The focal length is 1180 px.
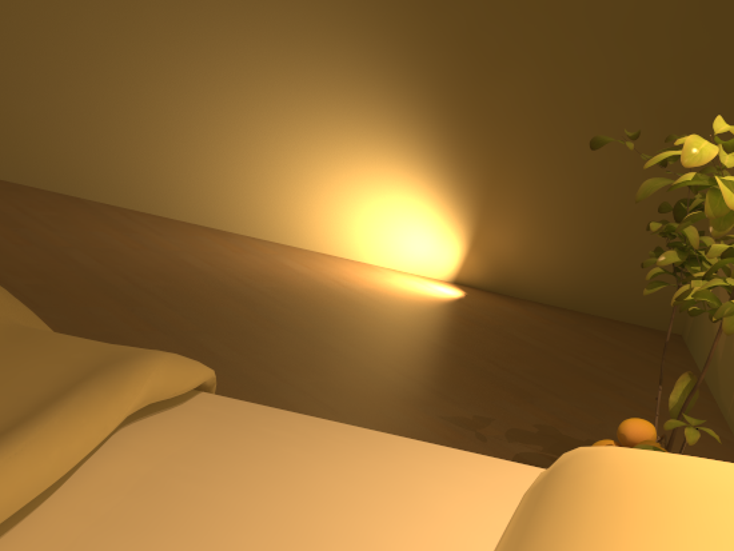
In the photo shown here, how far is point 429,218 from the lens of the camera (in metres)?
4.41

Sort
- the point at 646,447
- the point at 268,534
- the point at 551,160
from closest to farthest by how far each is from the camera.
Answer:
1. the point at 268,534
2. the point at 646,447
3. the point at 551,160

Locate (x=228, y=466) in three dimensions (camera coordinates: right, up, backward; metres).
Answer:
(-0.16, -0.23, -1.41)

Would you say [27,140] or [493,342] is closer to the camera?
[493,342]

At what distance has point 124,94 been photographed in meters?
4.47

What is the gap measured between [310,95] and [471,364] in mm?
1416

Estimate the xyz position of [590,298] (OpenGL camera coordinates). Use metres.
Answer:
(0.84, -0.08, -4.39)

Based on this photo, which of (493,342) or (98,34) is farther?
(98,34)

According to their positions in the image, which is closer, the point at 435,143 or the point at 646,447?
the point at 646,447

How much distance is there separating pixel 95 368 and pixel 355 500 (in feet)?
1.23

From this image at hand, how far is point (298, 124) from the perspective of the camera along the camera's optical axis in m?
4.41

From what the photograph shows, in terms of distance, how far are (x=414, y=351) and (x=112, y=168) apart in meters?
1.65

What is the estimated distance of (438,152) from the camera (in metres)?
4.36

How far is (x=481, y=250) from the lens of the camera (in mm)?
4412

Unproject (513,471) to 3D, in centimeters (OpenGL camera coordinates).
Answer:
(20, -26, -157)

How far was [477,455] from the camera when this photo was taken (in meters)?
1.61

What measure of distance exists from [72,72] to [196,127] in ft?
1.60

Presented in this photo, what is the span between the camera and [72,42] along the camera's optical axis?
4454 millimetres

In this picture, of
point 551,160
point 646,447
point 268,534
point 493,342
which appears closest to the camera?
point 268,534

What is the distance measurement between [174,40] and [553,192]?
4.86 feet

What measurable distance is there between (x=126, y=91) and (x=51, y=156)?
0.38m

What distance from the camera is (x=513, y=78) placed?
427 cm

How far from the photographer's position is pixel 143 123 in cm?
448
